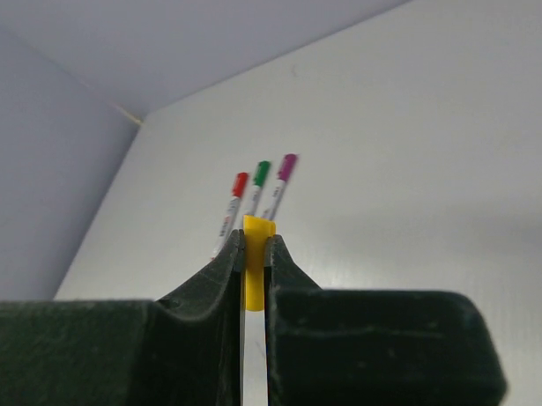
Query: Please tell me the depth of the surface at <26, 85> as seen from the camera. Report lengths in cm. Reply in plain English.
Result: Measured from the camera, the surface at <26, 85> is 73.9 cm away.
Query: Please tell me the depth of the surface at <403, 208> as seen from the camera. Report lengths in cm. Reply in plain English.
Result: Measured from the camera, the surface at <403, 208> is 33.8 cm away.
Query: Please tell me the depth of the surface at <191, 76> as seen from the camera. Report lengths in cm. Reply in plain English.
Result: Measured from the camera, the surface at <191, 76> is 73.2 cm away.
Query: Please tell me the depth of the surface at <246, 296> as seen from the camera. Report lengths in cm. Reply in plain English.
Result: Measured from the camera, the surface at <246, 296> is 14.3 cm away.
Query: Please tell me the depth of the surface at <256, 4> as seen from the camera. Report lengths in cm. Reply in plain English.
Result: Measured from the camera, the surface at <256, 4> is 54.9 cm away.
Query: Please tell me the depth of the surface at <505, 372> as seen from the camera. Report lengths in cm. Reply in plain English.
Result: Measured from the camera, the surface at <505, 372> is 3.0 cm away.
